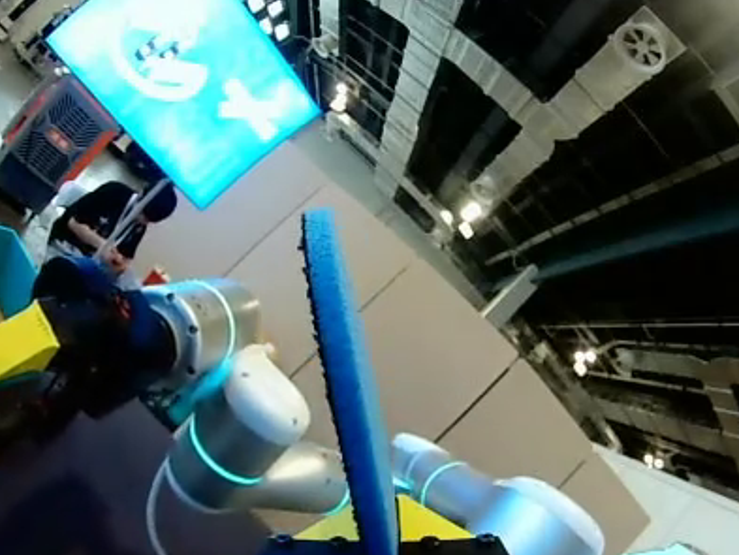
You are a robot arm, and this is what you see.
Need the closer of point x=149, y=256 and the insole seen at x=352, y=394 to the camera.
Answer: The insole seen at x=352, y=394
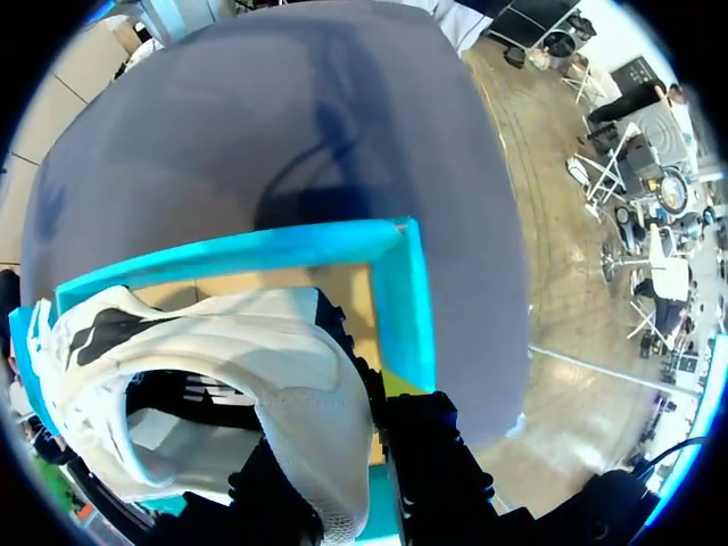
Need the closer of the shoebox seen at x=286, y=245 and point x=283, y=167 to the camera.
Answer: The shoebox seen at x=286, y=245
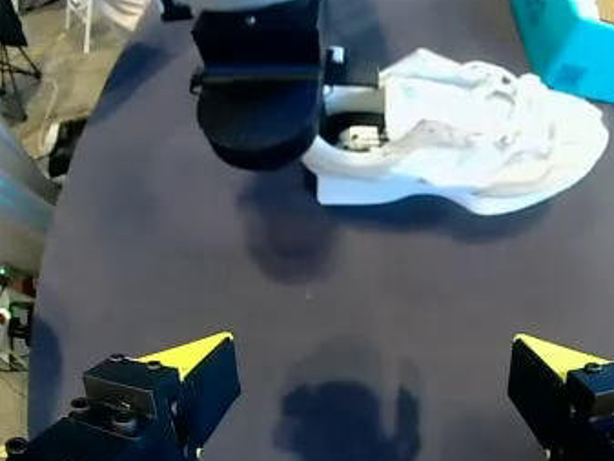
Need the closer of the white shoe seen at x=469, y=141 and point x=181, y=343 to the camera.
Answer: The white shoe seen at x=469, y=141
